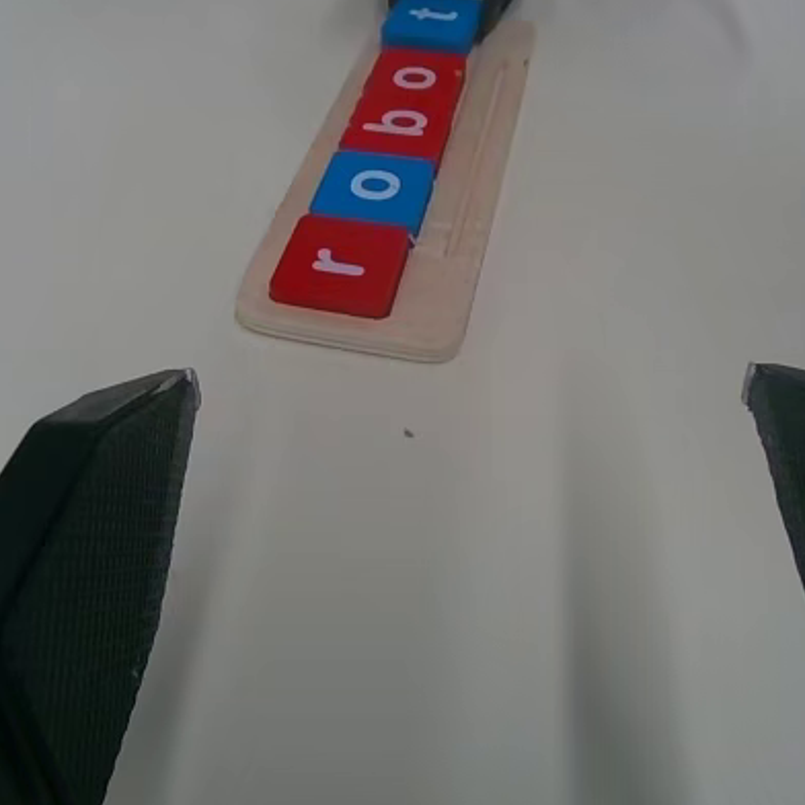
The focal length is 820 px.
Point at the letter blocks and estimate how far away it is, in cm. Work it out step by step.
Location: (389, 163)
Opposite edges: (323, 176), (427, 200)
Size in pixels = sqrt((427 - 323)^2 + (200 - 176)^2) = 107 px
Actual size: about 3.4 cm
Depth = focal length * actual size / size in pixels = 820 * 3.4 / 107 = 26.1 cm
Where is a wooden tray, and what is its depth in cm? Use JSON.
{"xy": [456, 214], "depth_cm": 25.1}
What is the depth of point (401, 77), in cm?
29.3
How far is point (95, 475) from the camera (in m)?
0.073
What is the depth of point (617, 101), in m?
0.300
